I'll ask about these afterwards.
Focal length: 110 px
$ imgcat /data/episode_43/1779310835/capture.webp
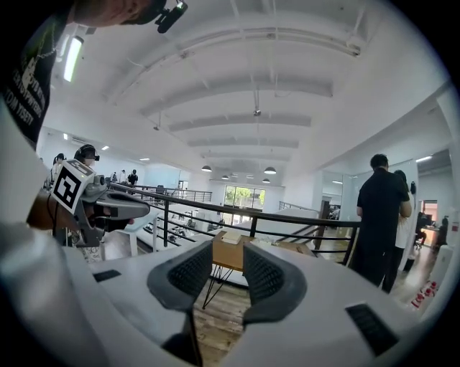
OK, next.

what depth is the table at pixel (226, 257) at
About 0.73 metres.

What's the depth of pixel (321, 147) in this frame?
2.34 metres.

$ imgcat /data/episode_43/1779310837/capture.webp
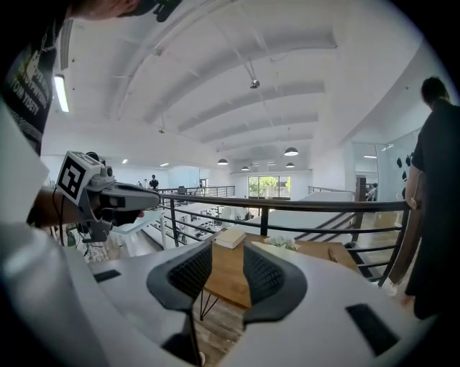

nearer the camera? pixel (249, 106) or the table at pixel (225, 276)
The nearer one is the table at pixel (225, 276).

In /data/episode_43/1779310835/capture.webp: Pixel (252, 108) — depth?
Pixel (252, 108) sits about 2.88 metres away.

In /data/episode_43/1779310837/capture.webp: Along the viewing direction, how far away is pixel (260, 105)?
Somewhere near 3.03 metres.

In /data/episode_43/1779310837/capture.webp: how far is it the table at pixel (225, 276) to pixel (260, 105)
Estimated: 4.21 metres.

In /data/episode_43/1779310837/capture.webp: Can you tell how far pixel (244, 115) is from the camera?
Estimated at 3.63 metres.

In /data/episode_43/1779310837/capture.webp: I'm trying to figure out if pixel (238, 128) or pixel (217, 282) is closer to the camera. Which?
Pixel (217, 282) is in front.

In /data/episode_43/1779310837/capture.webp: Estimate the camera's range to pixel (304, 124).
The camera is 3.60 metres from pixel (304, 124).

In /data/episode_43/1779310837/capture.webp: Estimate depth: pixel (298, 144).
About 5.14 metres.

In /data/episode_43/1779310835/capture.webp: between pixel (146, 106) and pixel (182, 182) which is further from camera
Pixel (182, 182), I'd say.

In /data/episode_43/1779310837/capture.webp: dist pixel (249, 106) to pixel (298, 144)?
That's roughly 3.74 metres.

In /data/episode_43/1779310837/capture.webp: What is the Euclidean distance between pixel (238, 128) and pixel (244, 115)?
I get 1.03 metres.

